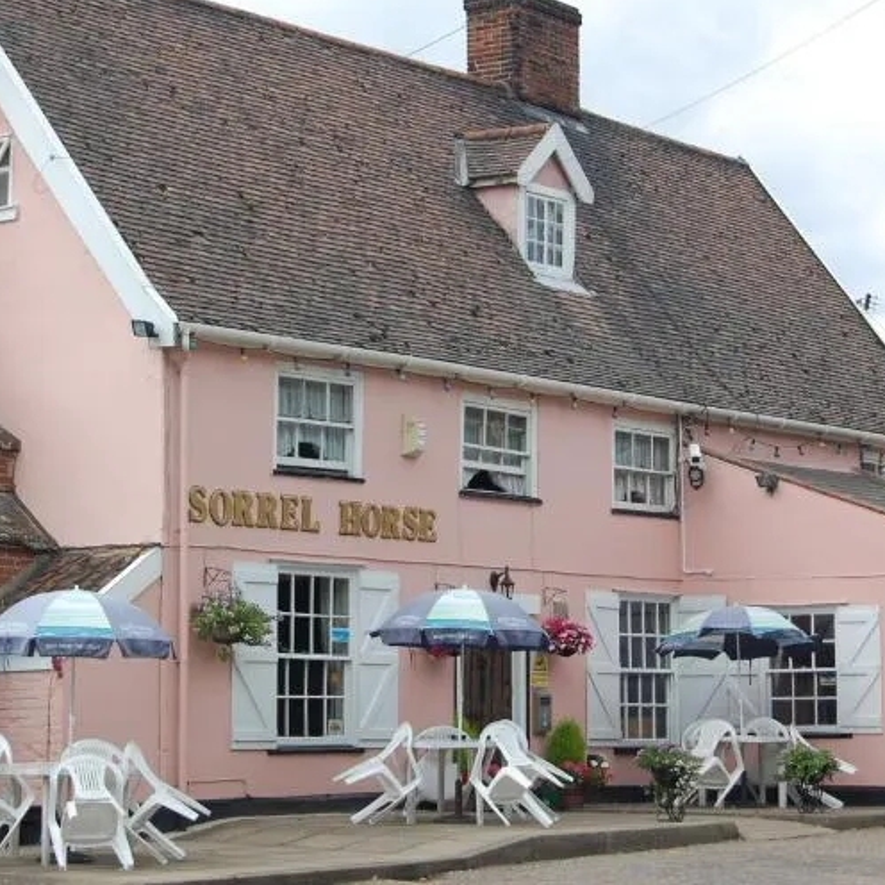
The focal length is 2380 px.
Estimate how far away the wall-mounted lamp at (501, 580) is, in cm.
2448.4
